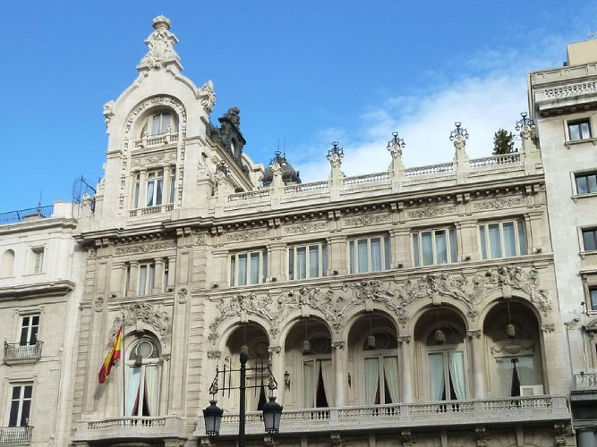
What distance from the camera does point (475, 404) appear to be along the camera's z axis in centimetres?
3498

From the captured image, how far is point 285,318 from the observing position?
39.5 metres

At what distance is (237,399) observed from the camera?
40928 mm

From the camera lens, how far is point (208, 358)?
131 feet

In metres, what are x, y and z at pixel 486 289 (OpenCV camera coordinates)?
(8.51, 2.98, 36.93)

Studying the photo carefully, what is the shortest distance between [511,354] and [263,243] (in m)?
13.2

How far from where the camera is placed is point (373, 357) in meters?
39.6

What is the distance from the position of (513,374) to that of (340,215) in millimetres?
11105

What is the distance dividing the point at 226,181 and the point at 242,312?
346 inches

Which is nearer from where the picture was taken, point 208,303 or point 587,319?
point 587,319

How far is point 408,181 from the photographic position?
39.8 meters

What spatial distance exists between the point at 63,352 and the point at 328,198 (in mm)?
15681

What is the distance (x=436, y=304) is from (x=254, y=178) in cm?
2099

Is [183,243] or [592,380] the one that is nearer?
[592,380]

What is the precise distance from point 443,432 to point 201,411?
11.5 m

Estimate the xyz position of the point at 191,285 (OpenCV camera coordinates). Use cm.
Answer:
(-543, 314, 4144)

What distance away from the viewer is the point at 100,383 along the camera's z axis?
40.8 m

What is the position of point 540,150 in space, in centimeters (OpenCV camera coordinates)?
(1144, -345, 3854)

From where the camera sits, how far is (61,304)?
142ft

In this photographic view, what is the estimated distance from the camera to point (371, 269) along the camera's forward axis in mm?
39417
